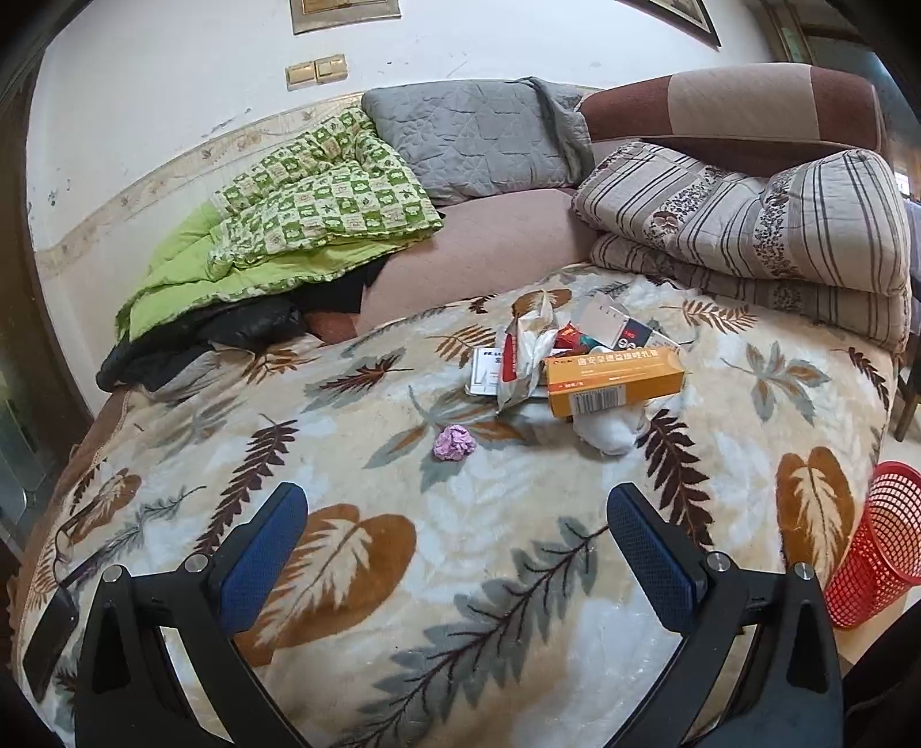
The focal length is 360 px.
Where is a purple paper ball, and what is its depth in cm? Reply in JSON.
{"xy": [455, 443], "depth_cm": 28.7}
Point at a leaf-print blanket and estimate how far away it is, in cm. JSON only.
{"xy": [461, 576], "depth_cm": 19.1}
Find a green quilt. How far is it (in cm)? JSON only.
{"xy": [300, 219], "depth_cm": 57.1}
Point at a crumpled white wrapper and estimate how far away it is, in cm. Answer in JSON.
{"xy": [527, 357], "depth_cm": 31.3}
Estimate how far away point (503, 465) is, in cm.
27.9
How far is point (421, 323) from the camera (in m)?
0.618
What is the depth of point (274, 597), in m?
0.183
